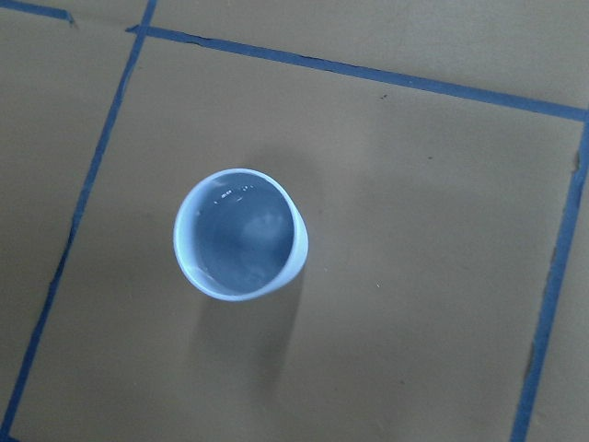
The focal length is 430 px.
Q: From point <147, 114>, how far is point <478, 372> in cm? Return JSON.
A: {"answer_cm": 35.4}
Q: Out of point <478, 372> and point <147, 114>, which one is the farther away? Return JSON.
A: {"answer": "point <147, 114>"}
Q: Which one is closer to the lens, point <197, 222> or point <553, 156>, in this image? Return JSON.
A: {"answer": "point <197, 222>"}
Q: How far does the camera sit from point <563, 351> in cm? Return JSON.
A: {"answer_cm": 30.8}
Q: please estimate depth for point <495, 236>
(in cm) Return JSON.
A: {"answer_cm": 32.7}
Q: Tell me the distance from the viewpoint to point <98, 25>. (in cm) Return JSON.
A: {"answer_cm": 42.1}
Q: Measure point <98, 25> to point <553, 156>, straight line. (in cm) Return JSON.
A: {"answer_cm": 43.0}
